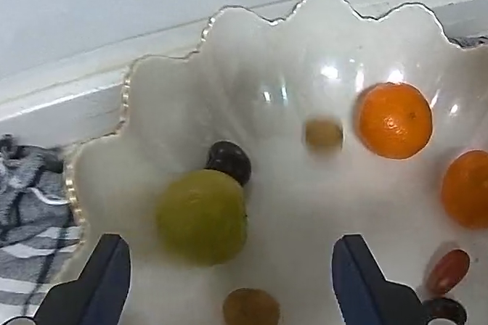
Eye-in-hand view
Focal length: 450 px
(1) Is the green fruit more than 4 in wide, edge to edge? Yes or no?
Solution: No
(2) How far off is the green fruit from whoever took this picture?
Solution: Roughly 8.2 in
